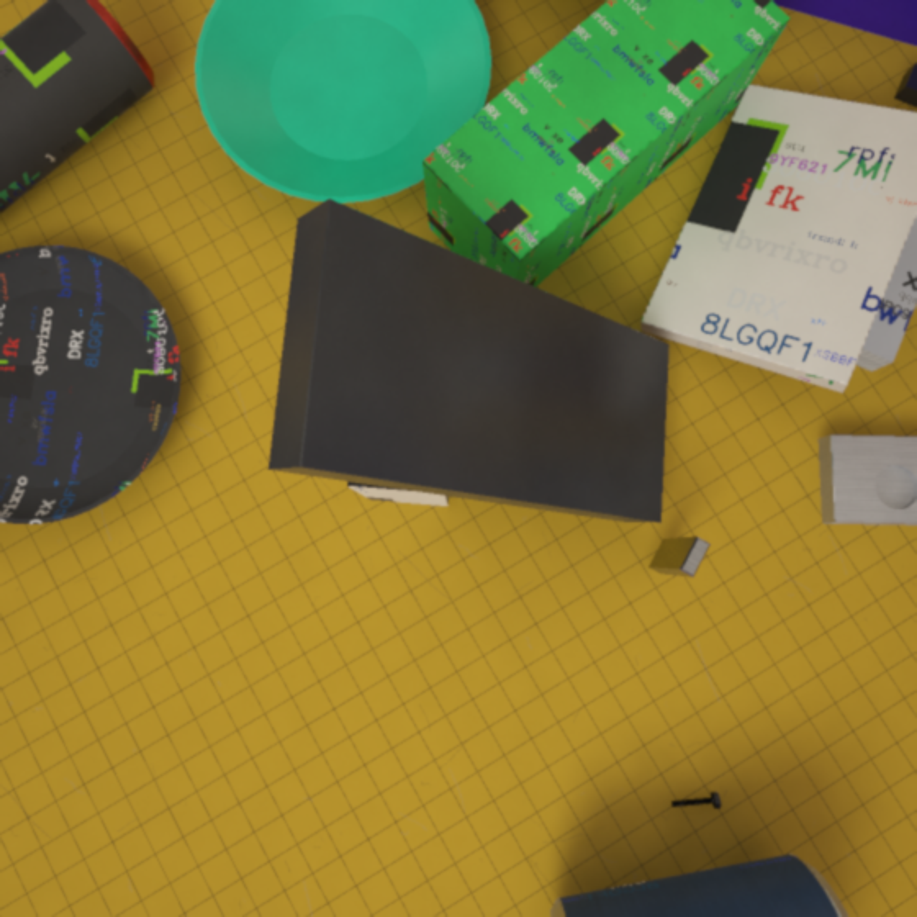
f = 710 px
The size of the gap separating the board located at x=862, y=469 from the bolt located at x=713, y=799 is 136 millimeters.
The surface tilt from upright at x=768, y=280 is 72°.
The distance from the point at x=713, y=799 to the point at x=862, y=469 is 169 millimeters.
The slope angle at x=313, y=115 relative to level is 0°.
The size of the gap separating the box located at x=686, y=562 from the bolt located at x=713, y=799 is 101 millimeters.
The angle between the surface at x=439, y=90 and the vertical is 61°.
